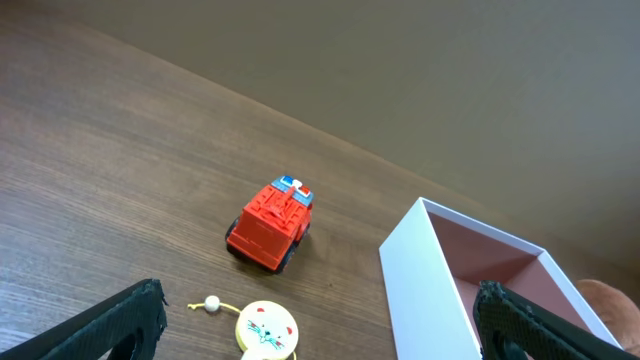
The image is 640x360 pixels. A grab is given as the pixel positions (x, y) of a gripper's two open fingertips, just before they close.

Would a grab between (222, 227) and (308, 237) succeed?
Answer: Yes

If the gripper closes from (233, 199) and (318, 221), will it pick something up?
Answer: Yes

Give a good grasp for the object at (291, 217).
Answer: [[242, 204], [304, 238]]

